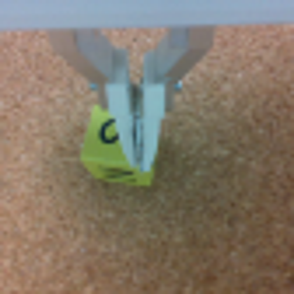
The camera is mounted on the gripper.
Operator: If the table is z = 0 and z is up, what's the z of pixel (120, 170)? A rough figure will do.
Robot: 1 inch
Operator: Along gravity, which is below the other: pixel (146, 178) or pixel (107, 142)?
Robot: pixel (146, 178)
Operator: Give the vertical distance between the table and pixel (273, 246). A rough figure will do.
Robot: 0 inches
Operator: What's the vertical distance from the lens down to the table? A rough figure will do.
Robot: 8 inches
